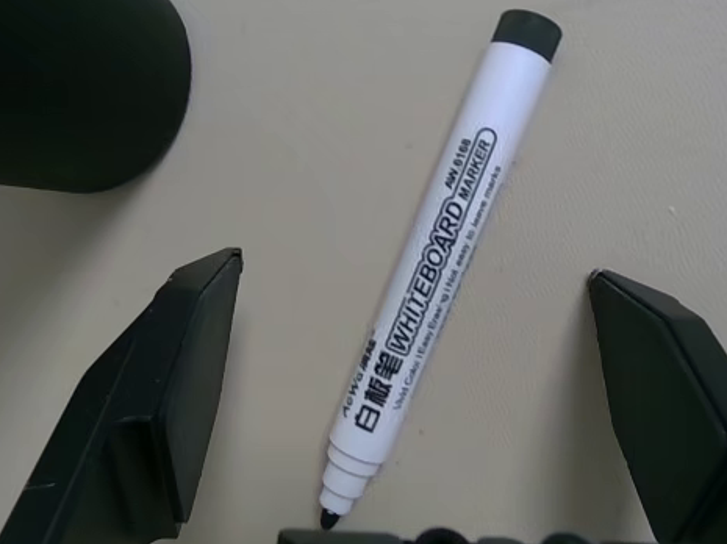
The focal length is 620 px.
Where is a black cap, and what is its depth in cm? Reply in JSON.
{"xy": [526, 28], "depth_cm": 13.2}
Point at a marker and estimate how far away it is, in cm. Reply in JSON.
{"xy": [502, 97], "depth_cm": 13.1}
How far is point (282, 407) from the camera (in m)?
0.149
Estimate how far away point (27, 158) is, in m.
0.132
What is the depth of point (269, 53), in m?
0.155
